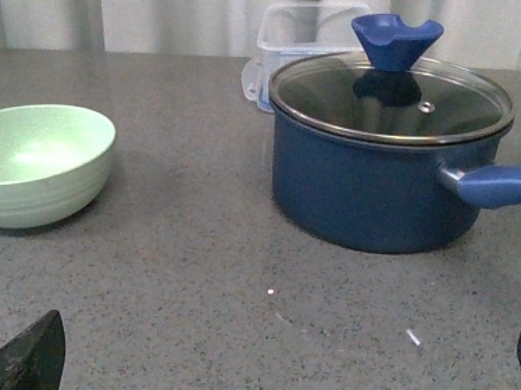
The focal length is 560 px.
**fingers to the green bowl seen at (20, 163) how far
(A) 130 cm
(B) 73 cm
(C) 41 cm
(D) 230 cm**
C

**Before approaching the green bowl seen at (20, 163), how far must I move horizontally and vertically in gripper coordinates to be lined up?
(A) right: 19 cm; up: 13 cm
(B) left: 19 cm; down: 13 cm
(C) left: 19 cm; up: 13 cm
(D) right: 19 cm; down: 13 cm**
B

